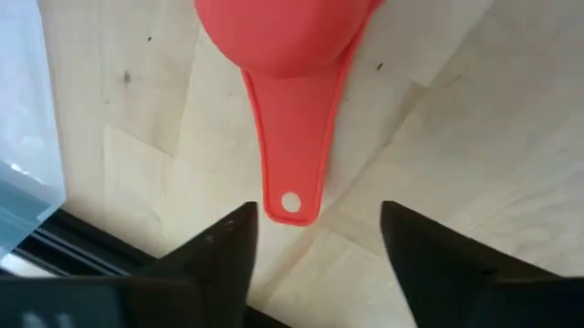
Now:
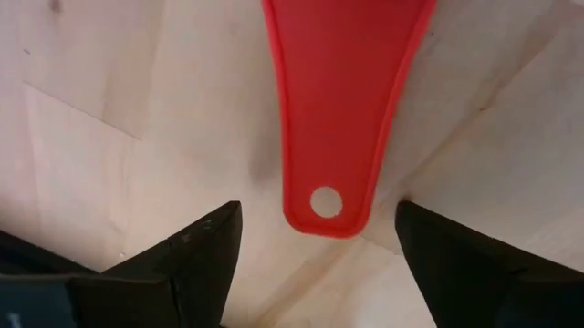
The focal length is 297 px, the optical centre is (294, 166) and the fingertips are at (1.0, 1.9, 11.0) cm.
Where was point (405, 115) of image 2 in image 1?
[337, 147]
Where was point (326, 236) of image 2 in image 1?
[292, 225]
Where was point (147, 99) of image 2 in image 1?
[179, 131]
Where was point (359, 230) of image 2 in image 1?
[312, 221]
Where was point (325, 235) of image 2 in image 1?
[291, 225]
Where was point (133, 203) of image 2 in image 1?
[169, 200]
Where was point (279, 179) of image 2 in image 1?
[261, 187]
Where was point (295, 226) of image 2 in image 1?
[272, 218]
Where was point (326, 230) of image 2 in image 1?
[292, 222]
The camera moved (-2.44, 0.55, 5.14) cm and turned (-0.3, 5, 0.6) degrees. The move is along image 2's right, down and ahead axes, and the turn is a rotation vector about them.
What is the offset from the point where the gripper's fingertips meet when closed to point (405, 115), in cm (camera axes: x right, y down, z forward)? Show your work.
Same point in image 1: (337, 147)
Lens distortion: small
Corrected for the turn = (337, 147) rotated by (0.3, -5, -0.6) degrees = (311, 145)
Disparity in x = 311 - 405 = -94 px
Pixels from centre = 311 - 294 = 17 px
Depth = (focal length * move right - pixels from centre * move ahead) / disparity = (297 * (-2.44) - 17 * 5.14) / (-94) = (-724.68 - 87.38) / (-94) = -812.06 / (-94) = 8.6 cm
Right of the camera = (x - centre x) * depth / focal length = (405 - 294) * 8.6 / 297 = 3.2 cm
Down from the camera = (y - centre y) * depth / focal length = (115 - 166) * 8.6 / 297 = -1.5 cm
From the fingertips = (right, down, depth) - fingertips = (3.2, -1.5, 8.6) - (1.0, 1.9, 11.0) = (2.2, -3.4, -2.4) cm
Would the fingertips close on that exact spot? no
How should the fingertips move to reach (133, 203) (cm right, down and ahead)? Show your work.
Same point in image 1: (169, 200)
Lens distortion: small
Corrected for the turn = (169, 200) rotated by (0.3, -5, -0.6) degrees = (138, 201)
Disparity in x = 138 - 133 = 5 px, too small to triangulate
Depth ≈ 13.9 cm
Right of the camera = (x - centre x) * depth / focal length = (133 - 294) * 13.9 / 297 = -7.5 cm
Down from the camera = (y - centre y) * depth / focal length = (203 - 166) * 13.9 / 297 = 1.7 cm
From the fingertips = (right, down, depth) - fingertips = (-7.5, 1.7, 13.9) - (1.0, 1.9, 11.0) = (-8.5, -0.2, 2.9) cm
Would the fingertips close on that exact spot? no
